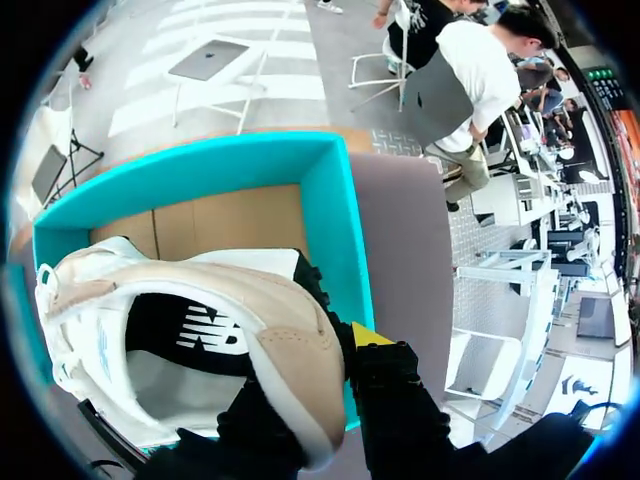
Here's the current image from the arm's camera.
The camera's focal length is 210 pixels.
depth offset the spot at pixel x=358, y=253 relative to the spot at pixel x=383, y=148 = -111.9 cm
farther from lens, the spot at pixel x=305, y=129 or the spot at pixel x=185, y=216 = The spot at pixel x=305, y=129
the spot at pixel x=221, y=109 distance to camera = 80.3 cm
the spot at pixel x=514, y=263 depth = 113.1 cm
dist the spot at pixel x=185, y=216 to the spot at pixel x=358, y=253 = 22.2 cm
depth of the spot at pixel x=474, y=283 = 172.3 cm
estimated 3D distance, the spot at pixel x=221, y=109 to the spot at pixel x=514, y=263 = 211.2 cm
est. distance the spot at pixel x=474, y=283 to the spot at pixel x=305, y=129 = 197.1 cm
